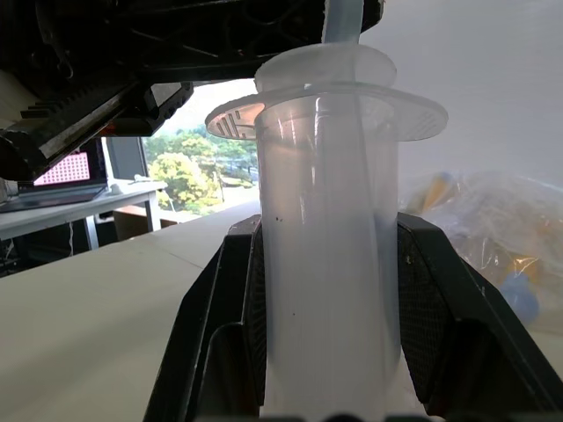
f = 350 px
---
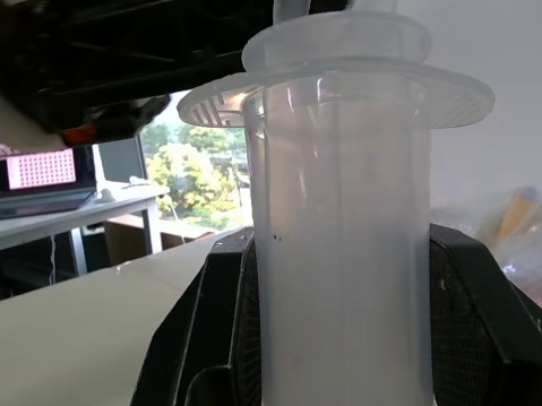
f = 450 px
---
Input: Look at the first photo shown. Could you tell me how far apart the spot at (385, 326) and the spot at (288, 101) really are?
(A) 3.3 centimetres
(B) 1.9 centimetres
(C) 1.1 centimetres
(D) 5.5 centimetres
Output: D
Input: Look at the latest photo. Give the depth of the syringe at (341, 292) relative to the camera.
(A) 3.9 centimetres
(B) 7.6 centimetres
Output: B
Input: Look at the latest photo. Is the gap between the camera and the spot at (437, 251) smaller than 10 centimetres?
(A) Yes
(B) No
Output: A
